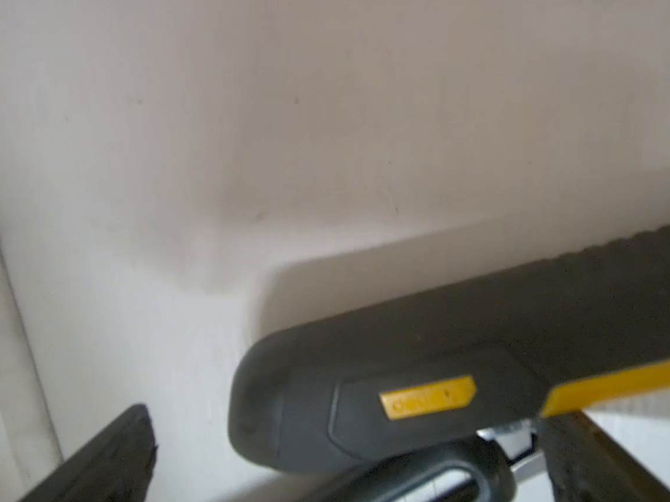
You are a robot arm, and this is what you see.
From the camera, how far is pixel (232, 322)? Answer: About 4.8 in.
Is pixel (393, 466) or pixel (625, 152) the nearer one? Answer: Pixel (625, 152).
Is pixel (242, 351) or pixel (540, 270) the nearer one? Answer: Pixel (540, 270).
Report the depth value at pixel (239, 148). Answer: About 4.0 in.
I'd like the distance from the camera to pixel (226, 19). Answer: About 3.6 in.
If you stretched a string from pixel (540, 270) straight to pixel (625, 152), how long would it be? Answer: About 1.1 in.
